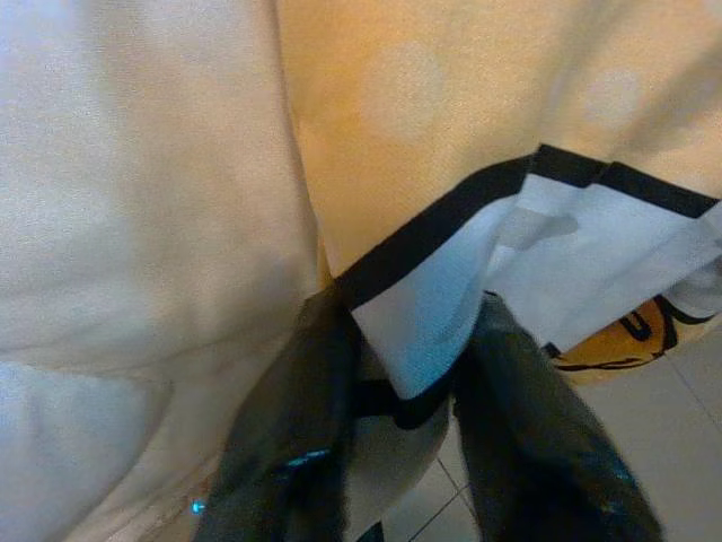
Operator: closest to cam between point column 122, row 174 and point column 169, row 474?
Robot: Point column 122, row 174.
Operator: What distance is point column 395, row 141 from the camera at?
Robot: Approximately 6.1cm.
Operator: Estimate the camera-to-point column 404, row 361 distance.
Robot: Approximately 6.9cm.
